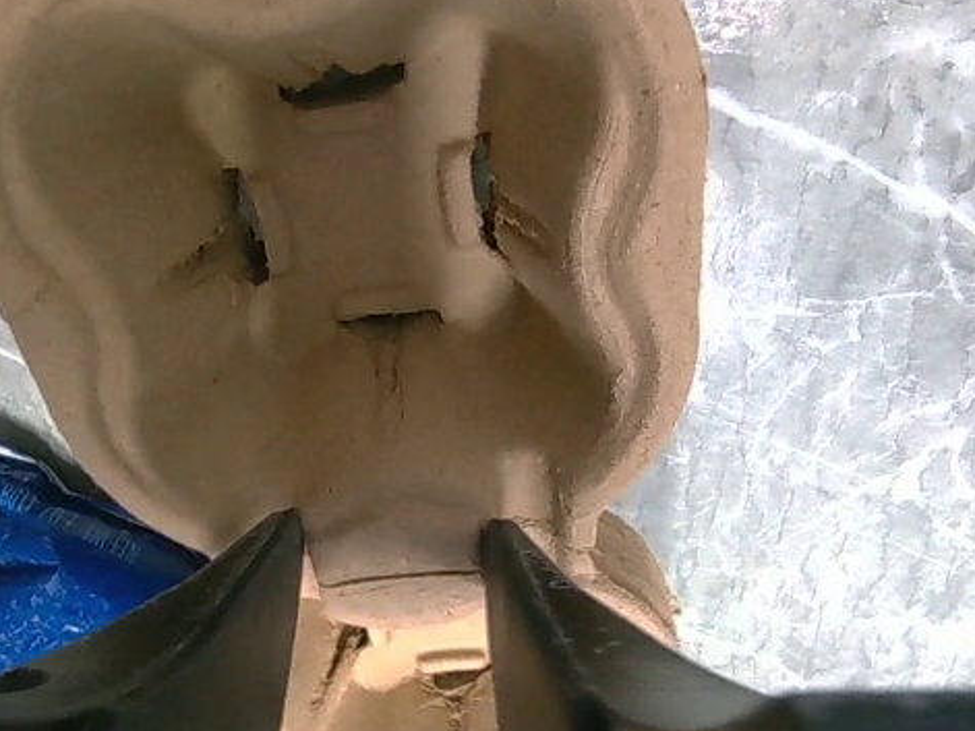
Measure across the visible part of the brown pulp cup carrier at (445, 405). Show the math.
Real size ≈ 9.7 cm
Endpoints: (50, 405), (682, 405)
Size in pixels = 682 − 50 = 632 px
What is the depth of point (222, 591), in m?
0.105
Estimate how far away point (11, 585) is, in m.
0.200
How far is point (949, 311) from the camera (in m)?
0.189
